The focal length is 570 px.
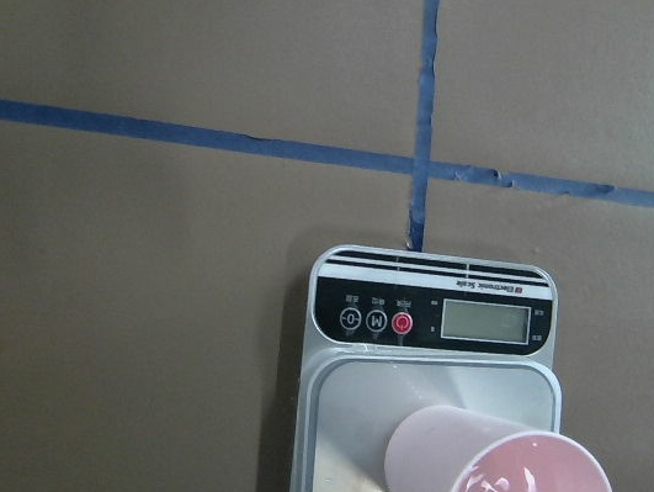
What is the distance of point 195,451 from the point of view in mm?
302

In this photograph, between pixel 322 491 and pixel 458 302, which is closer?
pixel 322 491

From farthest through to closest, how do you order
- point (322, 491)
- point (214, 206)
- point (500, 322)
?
1. point (500, 322)
2. point (214, 206)
3. point (322, 491)

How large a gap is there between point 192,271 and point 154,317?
0.031 m

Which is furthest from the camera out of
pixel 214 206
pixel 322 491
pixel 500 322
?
pixel 500 322

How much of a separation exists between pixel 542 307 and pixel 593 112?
5.23 inches

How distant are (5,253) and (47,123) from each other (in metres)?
0.068

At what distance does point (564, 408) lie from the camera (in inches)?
14.28

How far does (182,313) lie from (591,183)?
265mm

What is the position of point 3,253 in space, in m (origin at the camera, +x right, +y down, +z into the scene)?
(-0.162, 0.004, 0.282)

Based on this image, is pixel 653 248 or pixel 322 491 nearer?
pixel 322 491

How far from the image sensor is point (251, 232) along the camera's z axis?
31.2 cm

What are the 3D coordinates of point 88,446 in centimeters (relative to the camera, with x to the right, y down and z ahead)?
(-12.2, 10.3, 28.9)

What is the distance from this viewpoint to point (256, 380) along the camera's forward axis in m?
0.311

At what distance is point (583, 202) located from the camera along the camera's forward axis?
367 millimetres

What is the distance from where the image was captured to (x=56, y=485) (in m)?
0.285

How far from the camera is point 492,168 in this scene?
351 mm

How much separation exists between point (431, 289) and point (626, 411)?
170 mm

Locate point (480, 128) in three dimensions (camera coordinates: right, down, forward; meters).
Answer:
(0.093, -0.071, 0.349)

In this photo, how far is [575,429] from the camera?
1.196 ft

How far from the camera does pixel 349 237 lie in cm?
32.6

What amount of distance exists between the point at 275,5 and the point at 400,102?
0.292ft

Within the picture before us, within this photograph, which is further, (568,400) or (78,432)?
(568,400)
